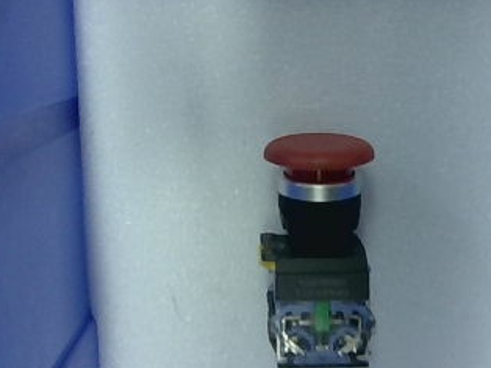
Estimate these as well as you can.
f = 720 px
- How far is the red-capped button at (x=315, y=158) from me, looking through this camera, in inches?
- About 9.6 in
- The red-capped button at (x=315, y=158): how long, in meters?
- About 0.037 m
